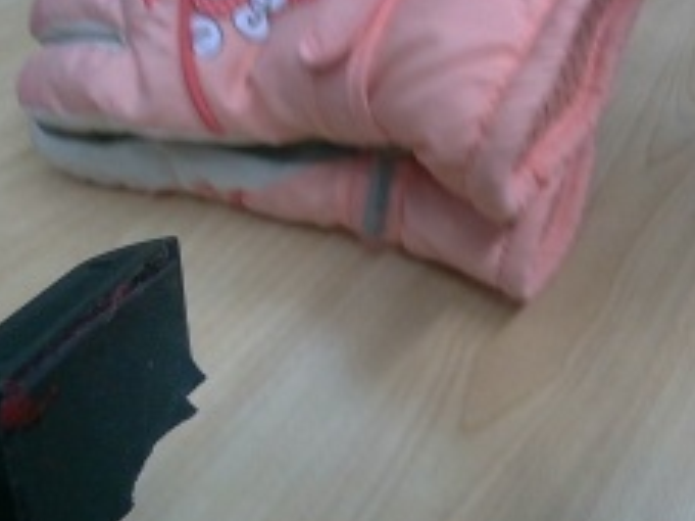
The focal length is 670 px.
The point at (x=408, y=167) sits 7.5 inches from the camera.
From the viewpoint of this photo, the point at (x=540, y=393) is 7.0 inches away.
Looking at the point at (x=68, y=409) and the point at (x=209, y=56), the one further back is the point at (x=209, y=56).
Going straight from the point at (x=641, y=473) to the point at (x=543, y=4) covers 4.6 inches.
The scene depth at the point at (x=543, y=4) is 5.7 inches.
Relative to the camera, the point at (x=228, y=142) sits at a depth of 8.0 inches.
The range from the camera to the point at (x=641, y=473) is 6.3 inches.
